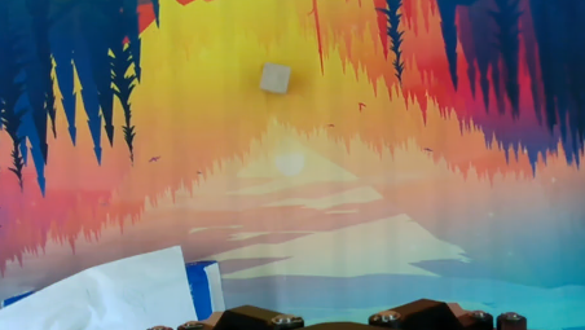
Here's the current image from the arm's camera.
The scene depth at point (570, 207) is 17.3 inches.
The scene depth at point (64, 325) is 16.1 inches.
The scene depth at point (551, 325) is 17.4 inches.
The scene depth at point (434, 145) is 17.5 inches.
The scene depth at point (146, 197) is 18.1 inches.
The scene depth at point (317, 22) is 17.6 inches.
